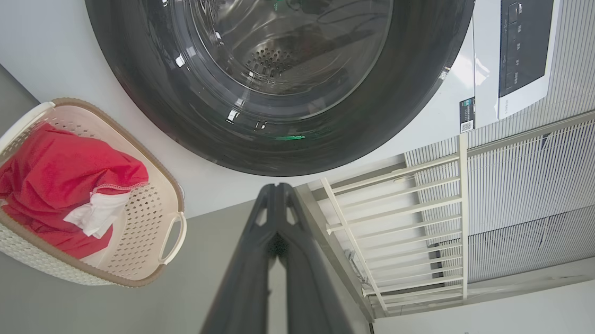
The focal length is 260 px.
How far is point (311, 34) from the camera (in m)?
0.390
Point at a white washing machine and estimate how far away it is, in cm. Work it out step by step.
Position in the image: (282, 71)
Endpoints: (28, 90), (547, 90)
Size in pixels = 547 − 28 = 519 px
Real size ≈ 89.3 cm
Depth = focal length × real size ÷ size in pixels = 260 × 89.3 ÷ 519 = 44.7 cm
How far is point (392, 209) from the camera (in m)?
1.772
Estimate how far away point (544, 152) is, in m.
1.420
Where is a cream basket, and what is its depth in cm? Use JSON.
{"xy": [129, 263], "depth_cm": 44.2}
